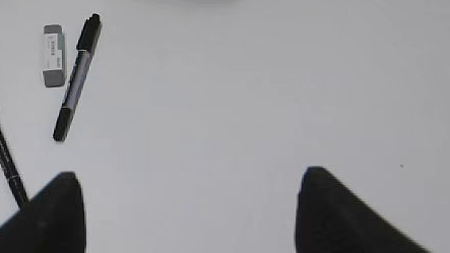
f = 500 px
Which half of the frame is the better place to drop a tool that must not touch the grey-and-white eraser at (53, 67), left or right?
A. left
B. right
B
If the camera rolled a half turn around its lens axis, which side of the image would the grey-and-white eraser be on, right or left?
A. left
B. right
B
